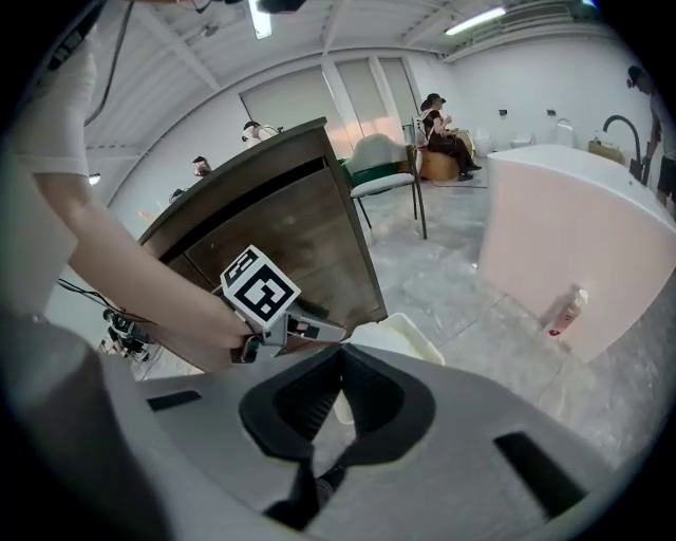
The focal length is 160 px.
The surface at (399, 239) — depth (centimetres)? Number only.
119.3

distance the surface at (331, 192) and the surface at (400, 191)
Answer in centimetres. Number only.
210.5

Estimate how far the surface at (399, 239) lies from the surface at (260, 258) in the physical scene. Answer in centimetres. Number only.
118.2

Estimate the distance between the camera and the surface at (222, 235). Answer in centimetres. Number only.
29.5

